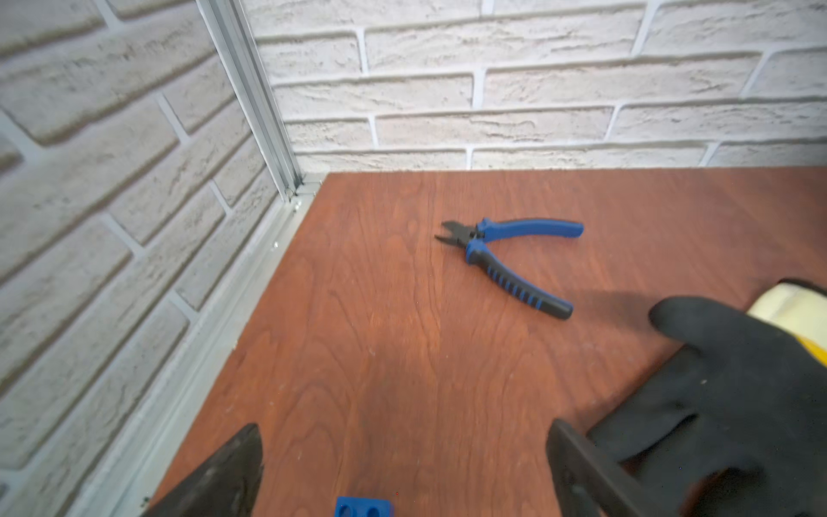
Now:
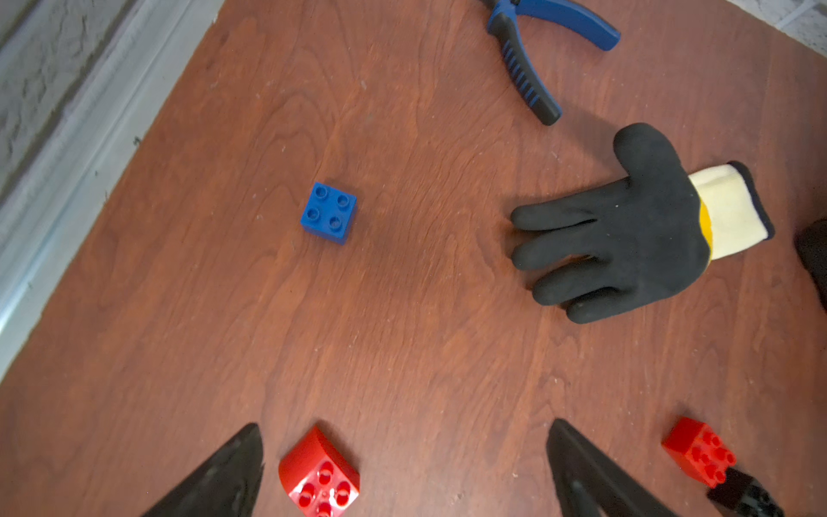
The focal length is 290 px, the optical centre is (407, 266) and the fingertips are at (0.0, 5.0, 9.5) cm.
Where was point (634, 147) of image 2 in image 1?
[680, 323]
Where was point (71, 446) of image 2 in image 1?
out of view
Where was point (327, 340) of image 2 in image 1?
out of view
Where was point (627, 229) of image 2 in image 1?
[742, 406]
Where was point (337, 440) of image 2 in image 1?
out of view
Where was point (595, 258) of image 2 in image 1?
[736, 471]
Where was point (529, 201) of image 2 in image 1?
[596, 415]
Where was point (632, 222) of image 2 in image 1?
[740, 395]
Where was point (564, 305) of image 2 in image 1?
out of view
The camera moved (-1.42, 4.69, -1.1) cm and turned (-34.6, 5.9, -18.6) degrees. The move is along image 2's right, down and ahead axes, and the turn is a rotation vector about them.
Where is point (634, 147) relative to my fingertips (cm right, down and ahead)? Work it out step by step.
Match in image 1: (680, 323)
Lens distortion: small, but non-square pixels can throw off triangulation
Depth by eye ≈ 20.6 cm
Right of the camera ≈ 16.2 cm
Down from the camera ≈ -7.9 cm
Offset = (right, down, depth) - fingertips = (16.2, -7.9, 20.6) - (0.0, 5.0, 9.5) = (16.2, -12.9, 11.1) cm
Between the fingers? no
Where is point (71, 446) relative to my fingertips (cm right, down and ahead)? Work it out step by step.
Match in image 1: out of view, so can't triangulate
Depth by eye ≈ 18.6 cm
Right of the camera ≈ -21.7 cm
Down from the camera ≈ 10.9 cm
Offset = (right, down, depth) - fingertips = (-21.7, 10.9, 18.6) - (0.0, 5.0, 9.5) = (-21.7, 5.9, 9.1) cm
Between the fingers? no
